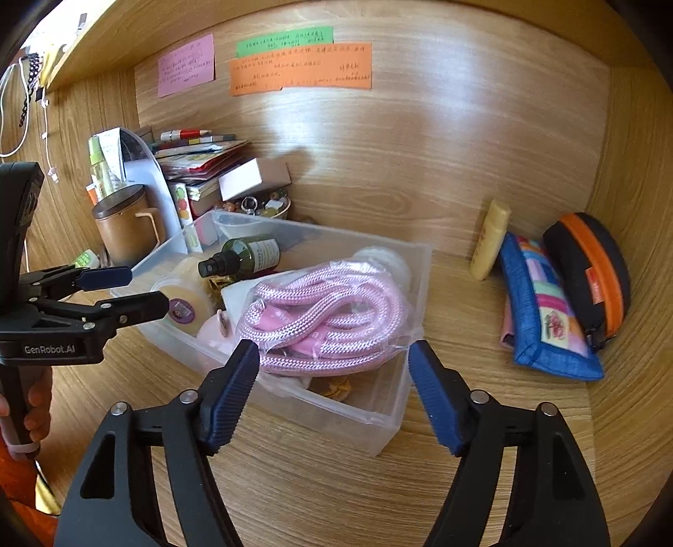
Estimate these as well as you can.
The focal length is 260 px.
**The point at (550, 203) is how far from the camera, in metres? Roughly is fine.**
0.24 metres or so.

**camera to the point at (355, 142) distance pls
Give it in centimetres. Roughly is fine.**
Close to 30 centimetres.

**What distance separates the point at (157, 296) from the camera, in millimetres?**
Somewhere near 140 millimetres.

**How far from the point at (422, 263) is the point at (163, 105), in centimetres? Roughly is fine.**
51 centimetres or so.

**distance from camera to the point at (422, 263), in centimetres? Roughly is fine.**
Its depth is about 21 centimetres.

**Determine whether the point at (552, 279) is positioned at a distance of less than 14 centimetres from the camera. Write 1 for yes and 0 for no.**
0

